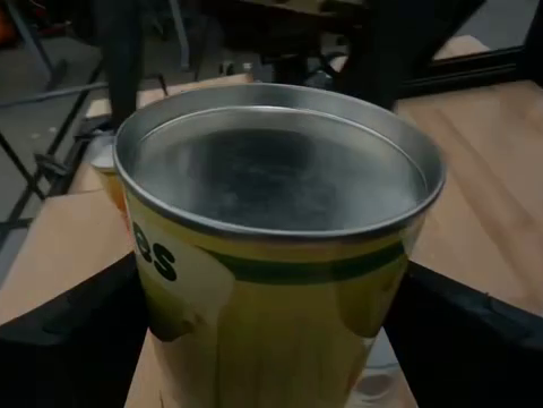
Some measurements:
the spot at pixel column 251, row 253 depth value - 60 millimetres
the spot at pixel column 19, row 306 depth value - 335 millimetres
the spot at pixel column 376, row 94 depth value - 135 millimetres
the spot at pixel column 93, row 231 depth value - 395 millimetres
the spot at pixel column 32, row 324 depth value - 58 millimetres
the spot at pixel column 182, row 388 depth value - 87 millimetres
